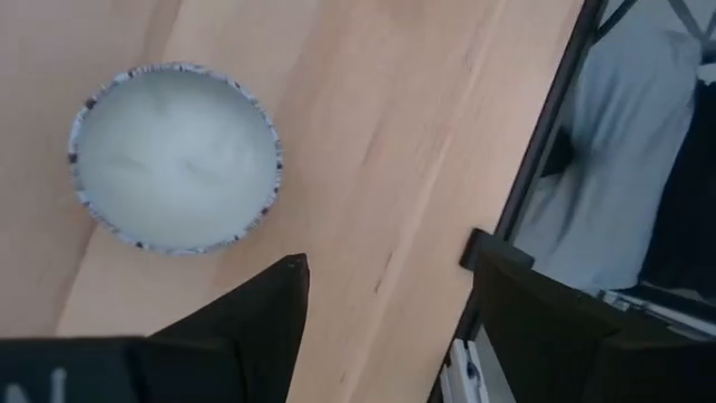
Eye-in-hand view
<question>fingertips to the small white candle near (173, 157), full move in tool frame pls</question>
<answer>It's 0.071 m to the left, 0.030 m up and 0.018 m forward in the gripper's frame.</answer>
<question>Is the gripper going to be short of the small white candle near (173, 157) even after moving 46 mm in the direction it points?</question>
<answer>no</answer>
